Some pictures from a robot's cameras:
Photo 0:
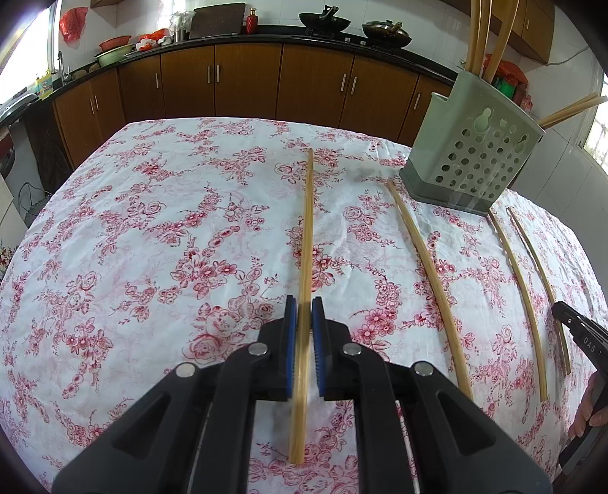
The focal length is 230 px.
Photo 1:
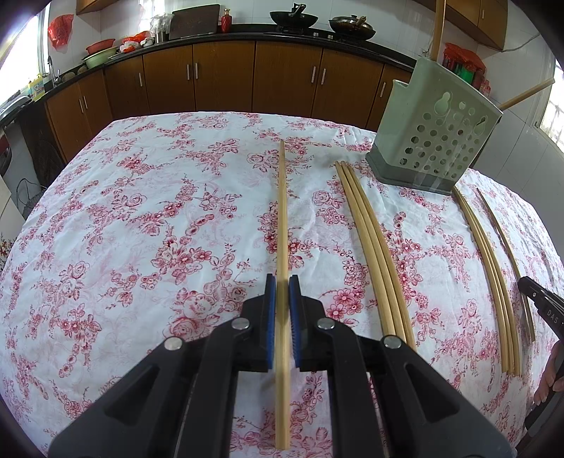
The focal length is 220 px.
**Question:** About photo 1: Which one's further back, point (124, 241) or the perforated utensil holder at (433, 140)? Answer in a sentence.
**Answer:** Between point (124, 241) and the perforated utensil holder at (433, 140), the object deeper in the scene is the perforated utensil holder at (433, 140).

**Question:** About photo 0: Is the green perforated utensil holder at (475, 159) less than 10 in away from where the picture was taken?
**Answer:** yep

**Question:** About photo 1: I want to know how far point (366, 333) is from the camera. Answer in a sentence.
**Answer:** Point (366, 333) has a depth from the camera of 4.5 in.

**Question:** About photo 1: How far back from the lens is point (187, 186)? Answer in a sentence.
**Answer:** Measured from the camera, point (187, 186) is 6.8 in away.

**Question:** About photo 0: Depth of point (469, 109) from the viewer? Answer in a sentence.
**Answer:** Point (469, 109) appears at a camera distance of 5.0 in.

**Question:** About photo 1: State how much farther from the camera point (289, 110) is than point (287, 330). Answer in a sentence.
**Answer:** Point (289, 110) sits deeper in the scene than point (287, 330), by 42.3 in.

